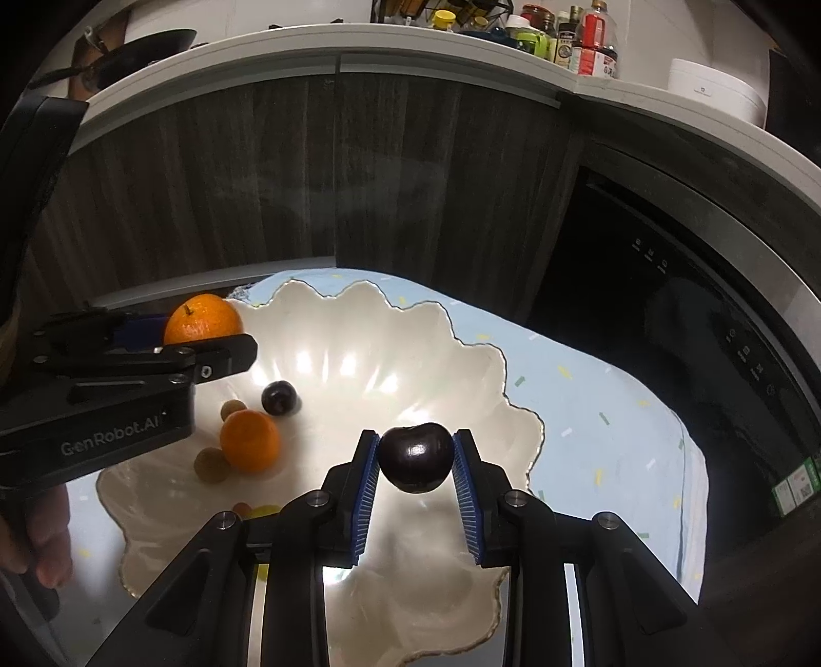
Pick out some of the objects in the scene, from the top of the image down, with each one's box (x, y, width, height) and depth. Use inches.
- white scalloped bowl: [97, 281, 447, 386]; 10.2 in
- small brown longan: [220, 399, 27, 23]; 8.2 in
- small brown longan: [193, 447, 38, 37]; 6.9 in
- small brown longan: [232, 502, 20, 18]; 6.4 in

